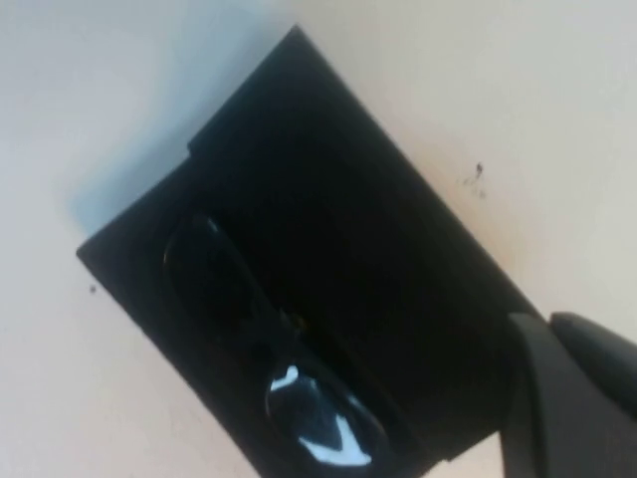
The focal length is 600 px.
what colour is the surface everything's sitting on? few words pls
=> off-white
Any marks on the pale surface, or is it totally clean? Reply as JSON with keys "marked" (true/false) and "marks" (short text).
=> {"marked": true, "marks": "a few small dark specks"}
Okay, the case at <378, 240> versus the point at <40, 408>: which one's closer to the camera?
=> The case at <378, 240>.
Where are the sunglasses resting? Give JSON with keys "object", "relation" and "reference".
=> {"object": "sunglasses", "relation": "on", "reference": "black case-like item"}
